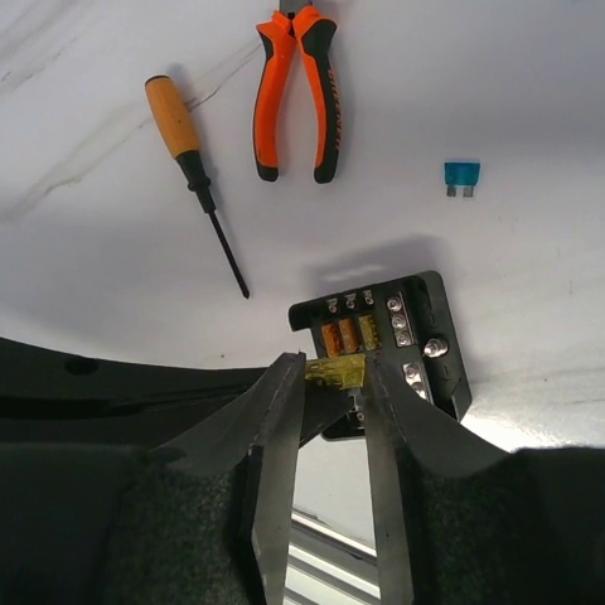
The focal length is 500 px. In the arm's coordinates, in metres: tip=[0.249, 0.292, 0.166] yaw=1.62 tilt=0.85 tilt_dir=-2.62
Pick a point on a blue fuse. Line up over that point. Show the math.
Blue fuse: pixel (460, 173)
Where the gripper would land: (456, 302)
Error right in the image ≈ 0.001 m
Error up in the image ≈ 0.071 m
Image right, in the arm's axes = (cos(yaw), sin(yaw)) = (cos(1.62), sin(1.62)) = (-0.049, 0.999)
Image up, in the arm's axes = (-sin(yaw), cos(yaw)) = (-0.999, -0.049)
Move = error right × image right + error up × image up = 0.001 × (-0.049, 0.999) + 0.071 × (-0.999, -0.049) = (-0.071, -0.002) m
Goal = tip + move = (0.249, 0.292) + (-0.071, -0.002) = (0.178, 0.290) m
Length of the move = √((-0.071)² + (-0.002)²) = 0.071 m
Lined up already (within 0.02 m)? 0.071 ≥ 0.02, so no
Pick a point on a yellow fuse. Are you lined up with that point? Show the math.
Yellow fuse: pixel (366, 322)
Where the gripper would land: (456, 302)
Error right in the image ≈ -0.041 m
Error up in the image ≈ -0.009 m
Image right, in the arm's axes = (cos(yaw), sin(yaw)) = (cos(1.62), sin(1.62)) = (-0.049, 0.999)
Image up, in the arm's axes = (-sin(yaw), cos(yaw)) = (-0.999, -0.049)
Move = error right × image right + error up × image up = -0.041 × (-0.049, 0.999) + (-0.009) × (-0.999, -0.049) = (0.011, -0.041) m
Goal = tip + move = (0.249, 0.292) + (0.011, -0.041) = (0.260, 0.251) m
Length of the move = √(0.011² + (-0.041)²) = 0.042 m
Lined up (within 0.02 m)? 0.042 ≥ 0.02, so no
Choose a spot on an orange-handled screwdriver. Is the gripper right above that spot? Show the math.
Orange-handled screwdriver: pixel (172, 116)
Where the gripper would land: (456, 302)
Error right in the image ≈ -0.187 m
Error up in the image ≈ 0.116 m
Image right, in the arm's axes = (cos(yaw), sin(yaw)) = (cos(1.62), sin(1.62)) = (-0.049, 0.999)
Image up, in the arm's axes = (-sin(yaw), cos(yaw)) = (-0.999, -0.049)
Move = error right × image right + error up × image up = -0.187 × (-0.049, 0.999) + 0.116 × (-0.999, -0.049) = (-0.107, -0.192) m
Goal = tip + move = (0.249, 0.292) + (-0.107, -0.192) = (0.142, 0.100) m
Length of the move = √((-0.107)² + (-0.192)²) = 0.220 m
Lined up (within 0.02 m)? 0.220 ≥ 0.02, so no
